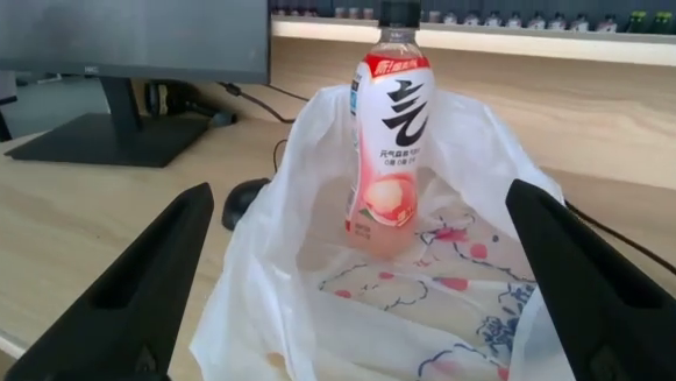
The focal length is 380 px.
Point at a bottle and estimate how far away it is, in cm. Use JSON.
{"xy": [395, 77], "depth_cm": 27.0}
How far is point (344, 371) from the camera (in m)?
0.235
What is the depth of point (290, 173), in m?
0.309
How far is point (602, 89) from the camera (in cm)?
47.6
